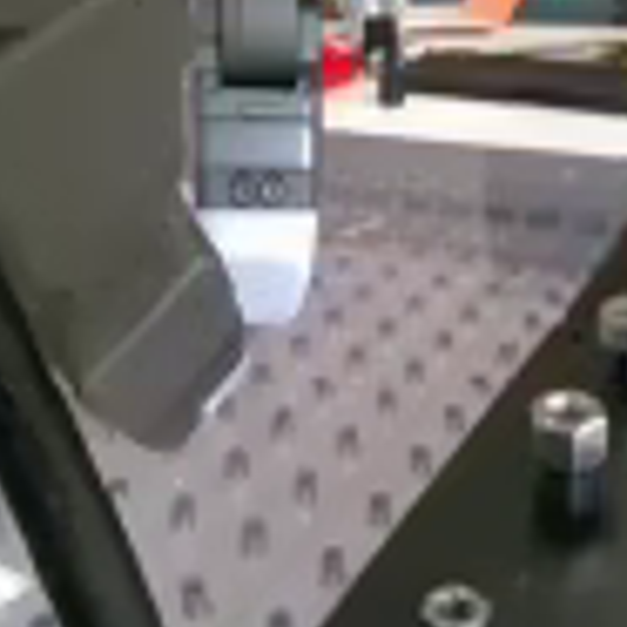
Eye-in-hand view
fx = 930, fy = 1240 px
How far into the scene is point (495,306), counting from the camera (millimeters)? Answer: Point (495,306) sits about 369 mm away.
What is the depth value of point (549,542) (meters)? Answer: 0.225 m.
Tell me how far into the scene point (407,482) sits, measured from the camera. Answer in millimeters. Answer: 268 mm from the camera.
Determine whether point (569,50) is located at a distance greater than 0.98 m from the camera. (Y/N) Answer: Y.
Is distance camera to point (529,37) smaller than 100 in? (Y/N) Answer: Y.
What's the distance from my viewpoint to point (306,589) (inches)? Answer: Roughly 9.1 in.
